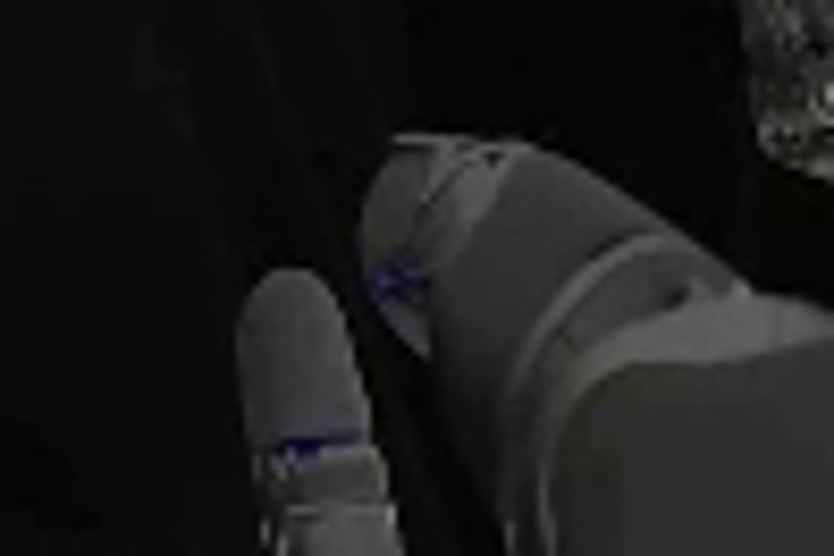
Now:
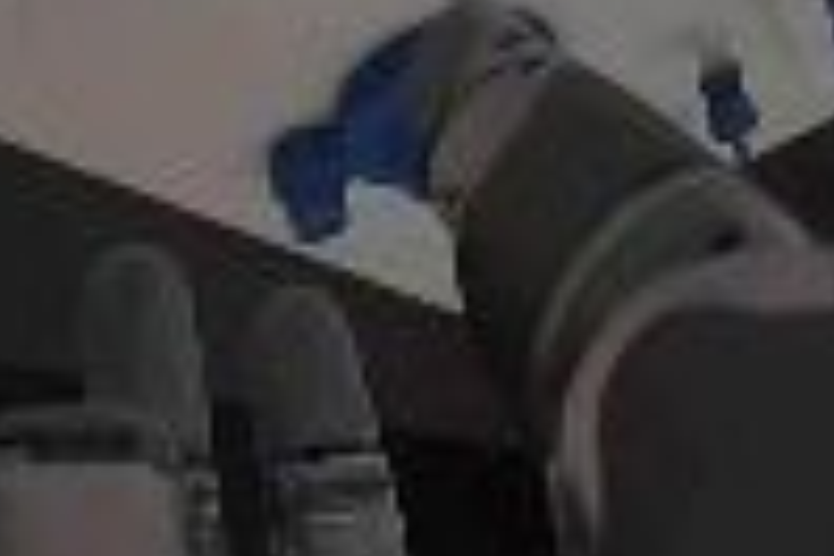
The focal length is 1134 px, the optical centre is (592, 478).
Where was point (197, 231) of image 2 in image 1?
out of view
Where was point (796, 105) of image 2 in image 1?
out of view
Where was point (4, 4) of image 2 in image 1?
out of view
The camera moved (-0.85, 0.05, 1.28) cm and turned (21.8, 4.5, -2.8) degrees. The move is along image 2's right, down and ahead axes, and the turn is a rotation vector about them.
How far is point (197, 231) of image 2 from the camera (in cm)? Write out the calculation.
Match in image 1: out of view, so can't triangulate
Depth by eye ≈ 30.8 cm
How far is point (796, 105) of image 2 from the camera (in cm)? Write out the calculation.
Match in image 1: out of view, so can't triangulate
Depth by eye ≈ 37.4 cm
